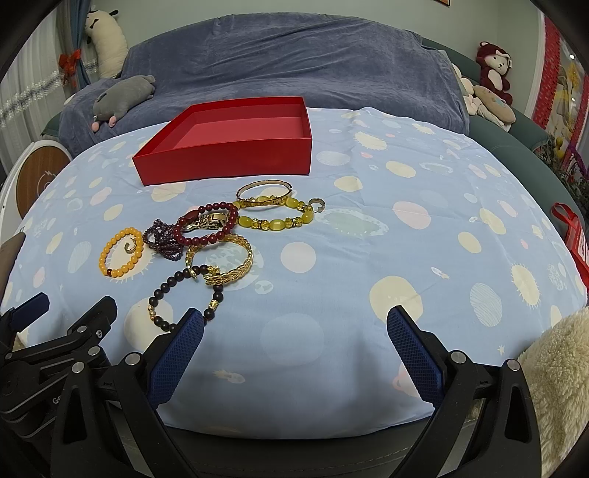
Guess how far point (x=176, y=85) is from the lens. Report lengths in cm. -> roughly 98.6 cm
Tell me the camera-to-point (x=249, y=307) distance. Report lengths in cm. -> roughly 16.3 cm
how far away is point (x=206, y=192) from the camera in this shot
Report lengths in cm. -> roughly 25.3 cm
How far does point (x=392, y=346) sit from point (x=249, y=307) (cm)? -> roughly 10.9 cm
